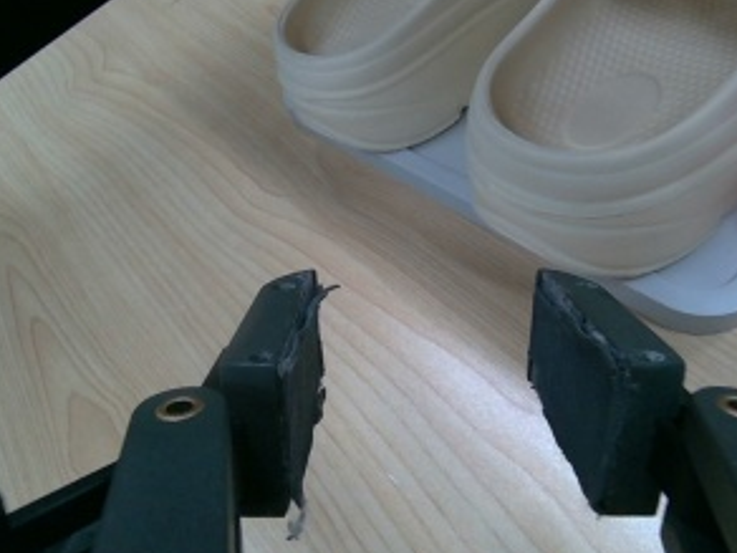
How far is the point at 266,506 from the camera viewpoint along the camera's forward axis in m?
0.077

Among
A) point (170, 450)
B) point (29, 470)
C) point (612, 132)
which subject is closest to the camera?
point (170, 450)

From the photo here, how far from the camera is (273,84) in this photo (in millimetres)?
323

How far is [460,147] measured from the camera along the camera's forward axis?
240mm

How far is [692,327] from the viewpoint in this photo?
0.172 m

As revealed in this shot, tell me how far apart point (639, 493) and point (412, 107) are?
18.3 cm

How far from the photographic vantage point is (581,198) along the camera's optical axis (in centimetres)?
15.3

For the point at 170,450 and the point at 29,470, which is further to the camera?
the point at 29,470

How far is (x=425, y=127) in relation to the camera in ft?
0.781

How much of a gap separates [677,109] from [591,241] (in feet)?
0.175

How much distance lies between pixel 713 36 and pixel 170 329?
237 mm

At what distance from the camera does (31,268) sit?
30.0cm

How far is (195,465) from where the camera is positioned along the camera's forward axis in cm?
6.0

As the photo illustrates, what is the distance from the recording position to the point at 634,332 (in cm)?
7.8

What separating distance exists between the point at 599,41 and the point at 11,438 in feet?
0.945

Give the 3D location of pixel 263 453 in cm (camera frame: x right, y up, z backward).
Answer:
(-1.4, -2.4, -7.4)

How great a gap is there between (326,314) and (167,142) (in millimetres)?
170

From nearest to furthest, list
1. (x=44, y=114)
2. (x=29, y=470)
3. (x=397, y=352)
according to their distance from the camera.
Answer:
(x=397, y=352) < (x=29, y=470) < (x=44, y=114)

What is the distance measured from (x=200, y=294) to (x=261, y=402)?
190mm

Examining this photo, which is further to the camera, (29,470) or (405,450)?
(29,470)

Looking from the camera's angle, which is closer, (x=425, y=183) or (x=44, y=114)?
(x=425, y=183)

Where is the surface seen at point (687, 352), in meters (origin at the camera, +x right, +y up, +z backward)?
(0.103, -0.024, -0.173)

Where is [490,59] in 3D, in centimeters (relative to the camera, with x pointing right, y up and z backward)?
(4.0, 7.1, -18.0)
